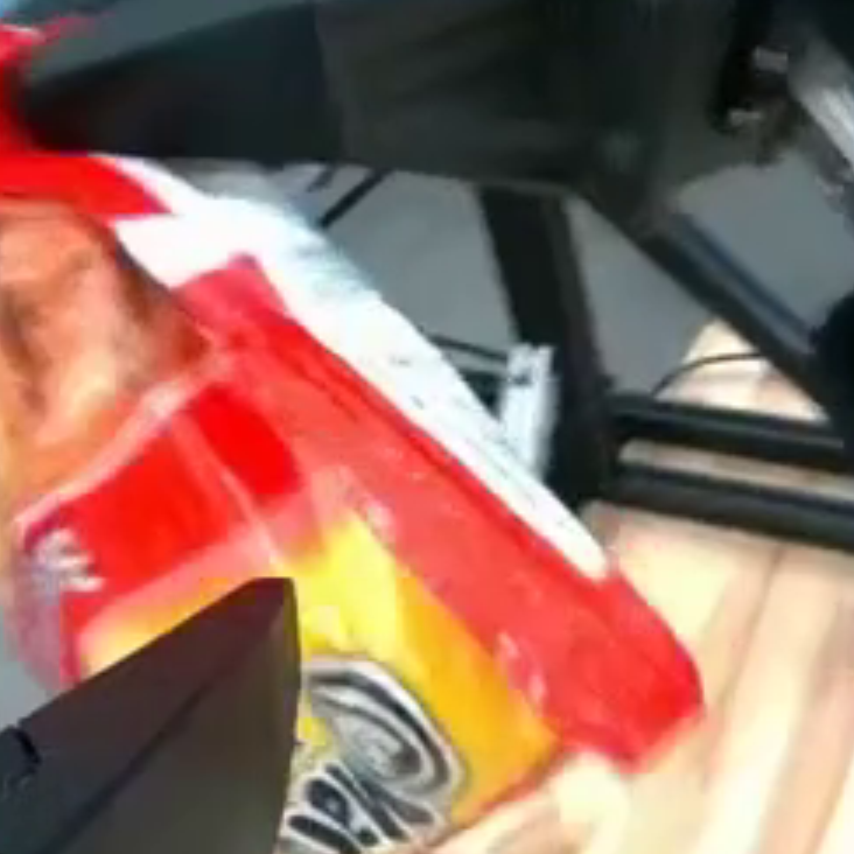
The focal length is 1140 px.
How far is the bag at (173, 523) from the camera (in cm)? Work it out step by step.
Physical size ≈ 5.5 cm
Edge pixels: (34, 663), (388, 309)
Size in pixels = sqrt((388 - 34)^2 + (663 - 309)^2) = 501 px
Distance = focal length * physical size / size in pixels = 1140 * 5.5 / 501 = 12.5 cm
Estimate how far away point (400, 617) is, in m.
0.107
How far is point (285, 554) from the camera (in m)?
0.112
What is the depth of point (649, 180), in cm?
14.0
